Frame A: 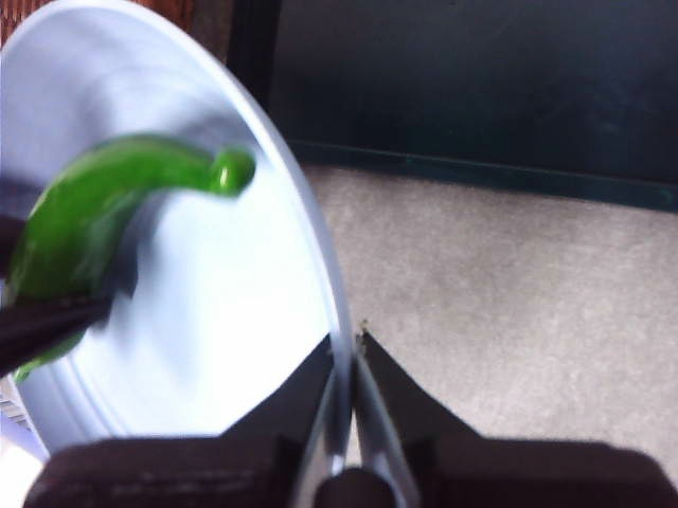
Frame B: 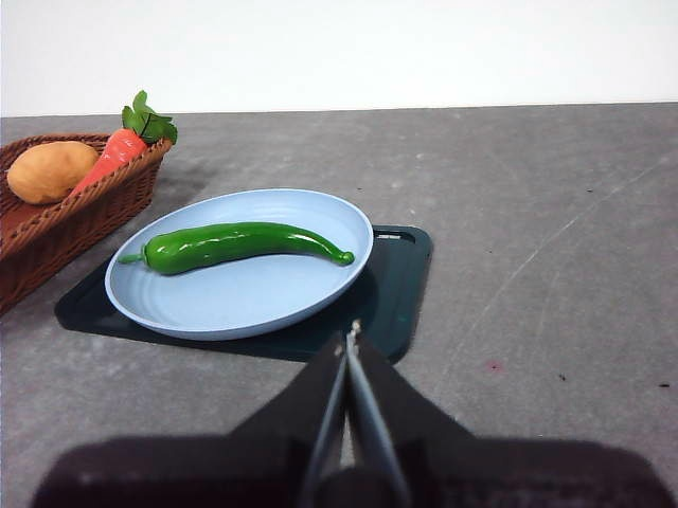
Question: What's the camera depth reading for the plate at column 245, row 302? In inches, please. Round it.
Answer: 14 in from the camera.

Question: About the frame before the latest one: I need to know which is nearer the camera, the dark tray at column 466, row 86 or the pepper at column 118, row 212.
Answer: Closer: the pepper

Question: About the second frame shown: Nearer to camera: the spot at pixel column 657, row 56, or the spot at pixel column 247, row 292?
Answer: It's the spot at pixel column 247, row 292.

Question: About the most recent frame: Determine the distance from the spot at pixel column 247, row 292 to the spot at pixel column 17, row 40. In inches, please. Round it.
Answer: About 30 in.

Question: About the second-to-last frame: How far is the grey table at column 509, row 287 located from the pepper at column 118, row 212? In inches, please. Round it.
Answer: About 7 in apart.

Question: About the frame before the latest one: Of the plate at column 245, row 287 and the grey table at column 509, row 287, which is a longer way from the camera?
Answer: The grey table is the more distant one.

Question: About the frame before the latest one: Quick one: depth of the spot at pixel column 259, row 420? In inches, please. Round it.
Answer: The camera is 3 in from the spot at pixel column 259, row 420.

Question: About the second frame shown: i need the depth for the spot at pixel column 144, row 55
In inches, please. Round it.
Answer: Roughly 30 in from the viewpoint.

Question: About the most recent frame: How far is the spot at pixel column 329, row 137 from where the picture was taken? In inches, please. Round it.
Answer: Depth: 26 in.

